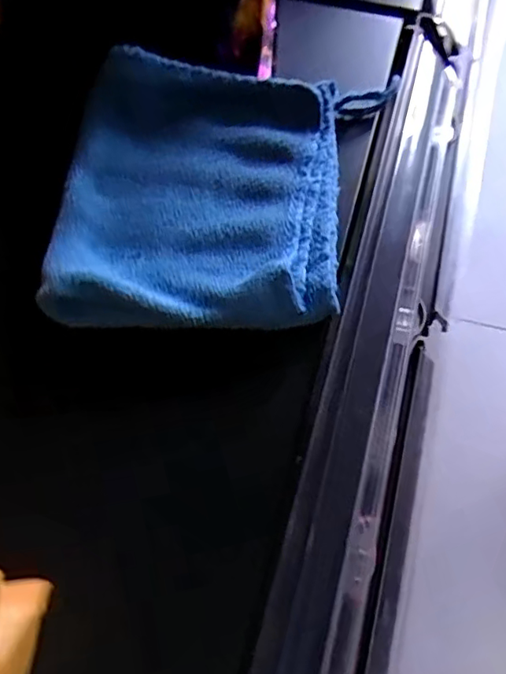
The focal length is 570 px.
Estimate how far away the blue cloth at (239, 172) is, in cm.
22.6
